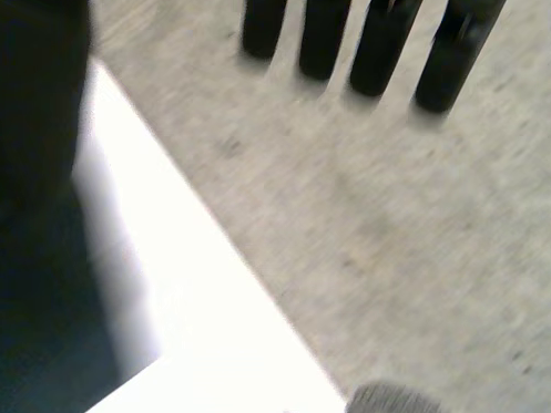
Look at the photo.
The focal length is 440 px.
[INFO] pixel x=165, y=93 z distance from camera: 53.7 cm
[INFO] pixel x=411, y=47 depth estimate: 50.8 cm
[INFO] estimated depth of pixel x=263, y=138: 53.6 cm
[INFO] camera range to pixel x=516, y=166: 51.8 cm
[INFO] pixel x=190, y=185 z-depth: 54.9 cm
